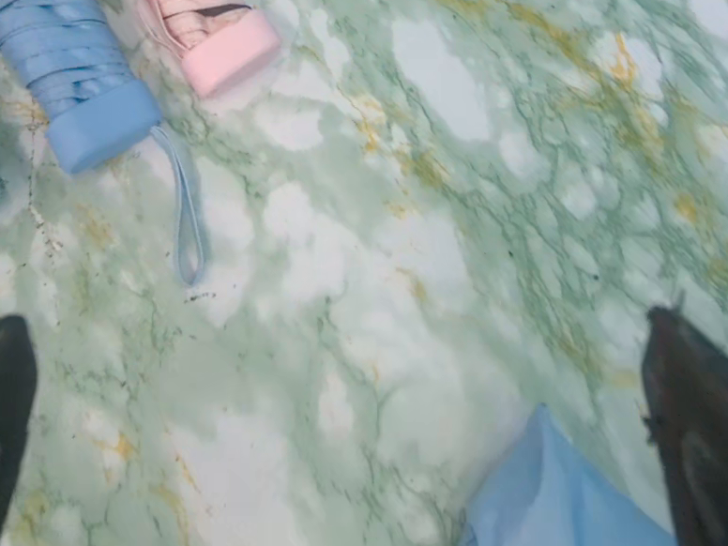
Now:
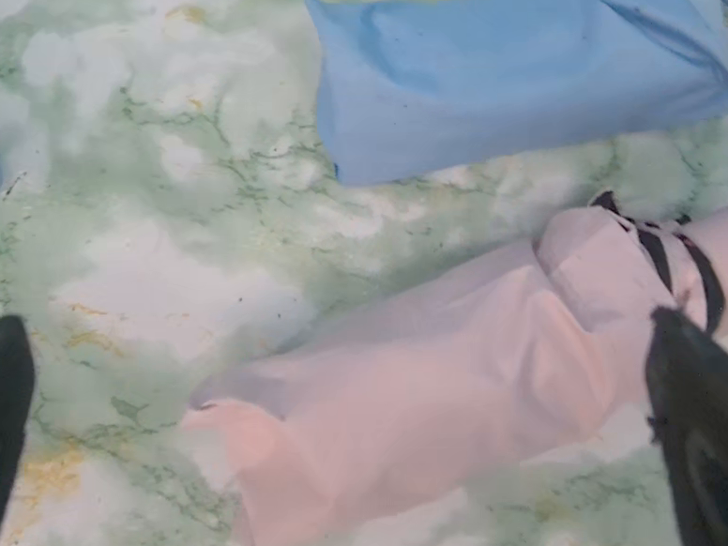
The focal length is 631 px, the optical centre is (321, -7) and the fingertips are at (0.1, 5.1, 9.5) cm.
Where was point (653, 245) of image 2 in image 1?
out of view
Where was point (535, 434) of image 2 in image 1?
out of view
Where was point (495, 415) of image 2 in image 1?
out of view
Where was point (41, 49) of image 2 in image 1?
[289, 199]
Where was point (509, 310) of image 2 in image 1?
out of view
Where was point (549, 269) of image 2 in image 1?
out of view
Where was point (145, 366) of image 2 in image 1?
out of view
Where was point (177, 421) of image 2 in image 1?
out of view
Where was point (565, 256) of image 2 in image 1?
out of view
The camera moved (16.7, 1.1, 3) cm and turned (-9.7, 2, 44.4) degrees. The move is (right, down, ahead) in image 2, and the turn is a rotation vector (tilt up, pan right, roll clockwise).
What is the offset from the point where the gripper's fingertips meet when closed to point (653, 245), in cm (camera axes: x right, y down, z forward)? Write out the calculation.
In image 1: out of view, so can't triangulate
Depth ≈ 21.9 cm
Right of the camera ≈ 11.5 cm
Down from the camera ≈ 8.2 cm
From the fingertips = (right, down, depth) − fingertips = (11.5, 8.2, 21.9) − (0.1, 5.1, 9.5) = (11.4, 3.1, 12.4) cm
Between the fingers? no
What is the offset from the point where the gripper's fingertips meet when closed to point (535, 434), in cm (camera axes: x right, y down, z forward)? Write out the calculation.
In image 1: out of view, so can't triangulate
Depth ≈ 20.7 cm
Right of the camera ≈ 7.0 cm
Down from the camera ≈ 13.6 cm
From the fingertips = (right, down, depth) − fingertips = (7.0, 13.6, 20.7) − (0.1, 5.1, 9.5) = (6.9, 8.5, 11.2) cm
Between the fingers? no
